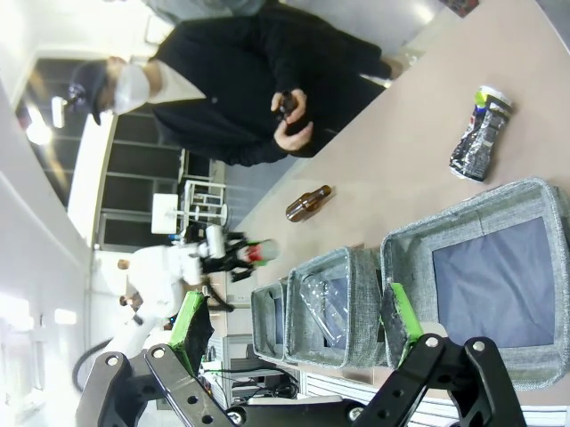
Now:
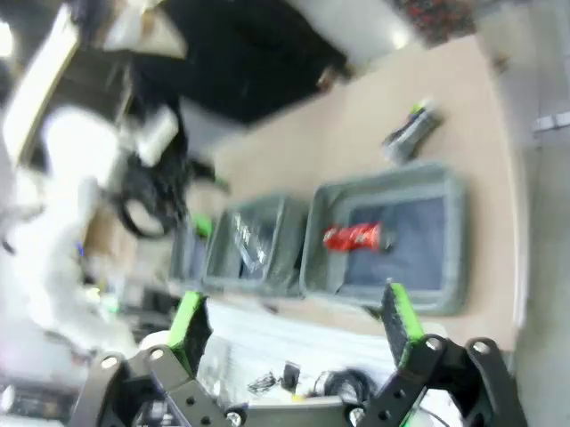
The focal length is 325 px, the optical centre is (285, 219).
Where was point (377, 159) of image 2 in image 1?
[447, 180]
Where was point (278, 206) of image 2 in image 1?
[345, 261]
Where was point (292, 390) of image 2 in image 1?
out of view
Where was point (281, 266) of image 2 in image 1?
[364, 341]
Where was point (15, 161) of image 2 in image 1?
[90, 243]
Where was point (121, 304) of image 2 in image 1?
[223, 364]
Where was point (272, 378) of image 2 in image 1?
out of view
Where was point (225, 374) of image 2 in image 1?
out of view
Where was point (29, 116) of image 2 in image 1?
[92, 198]
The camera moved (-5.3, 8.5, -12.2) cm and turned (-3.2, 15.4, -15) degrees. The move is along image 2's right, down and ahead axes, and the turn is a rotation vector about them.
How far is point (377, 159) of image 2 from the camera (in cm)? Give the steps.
Match in image 1: (447, 180)
Lens distortion: too large to triangulate
Depth by eye ~ 64.6 cm
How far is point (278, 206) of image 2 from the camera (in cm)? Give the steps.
Match in image 1: (345, 261)
Lens distortion: small
Without the rotation = (345, 261) rotated by (3.2, -15.4, 15) degrees = (247, 245)
Parallax in y = 245 - 206 = 39 px
Pixels from centre = 245 - 219 = 26 px
Depth = (focal length * move down - pixels from centre * move ahead) / parallax = (325 * 8.5 - 26 * (-12.2)) / 39 = (2762.5 - (-317.2)) / 39 = 3079.7 / 39 = 79.0 cm
